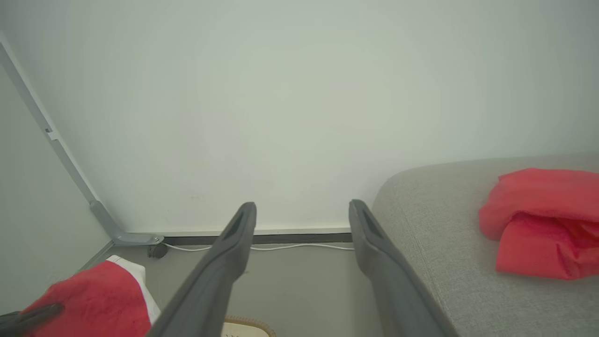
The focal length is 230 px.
camera to the held garment located at (88, 299) distance pls
Give it in cm. Answer in JSON.
=> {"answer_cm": 21.3}
camera to point (434, 108) distance pls
Give it in cm. Answer in JSON.
=> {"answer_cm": 57.0}
camera to point (202, 58) distance pls
Give it in cm. Answer in JSON.
=> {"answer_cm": 57.6}
camera to point (143, 207) distance pls
Give it in cm. Answer in JSON.
=> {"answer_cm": 87.5}
